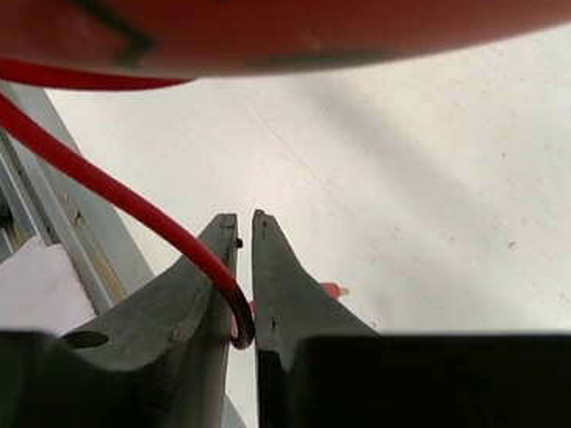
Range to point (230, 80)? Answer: 34.0 cm
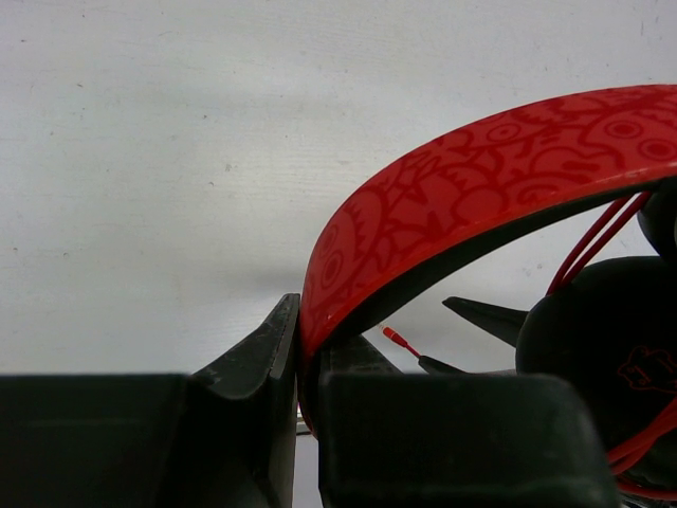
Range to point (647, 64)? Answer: 46.5 cm
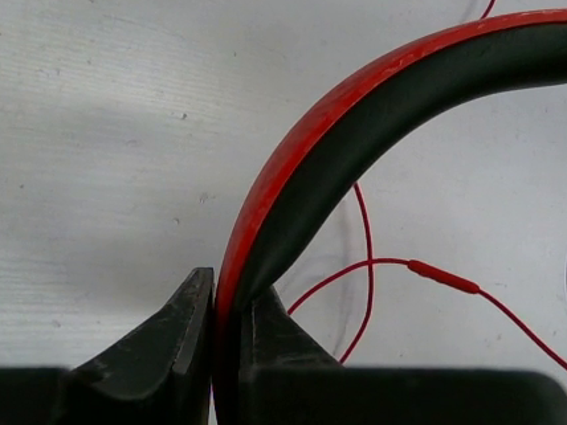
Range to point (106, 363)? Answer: 7.8 cm
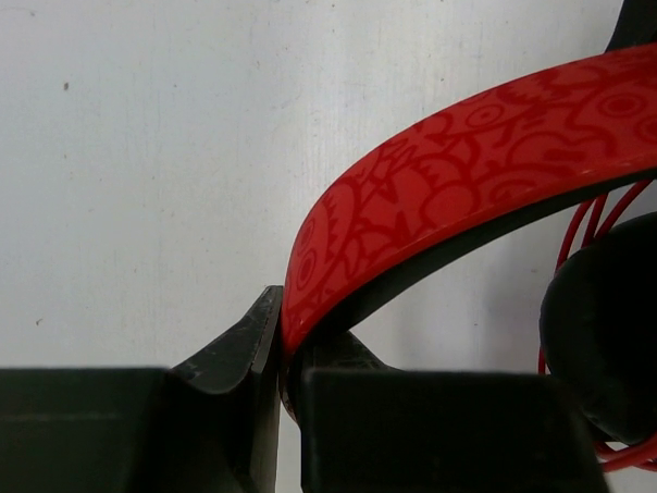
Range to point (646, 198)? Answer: 20.1 cm
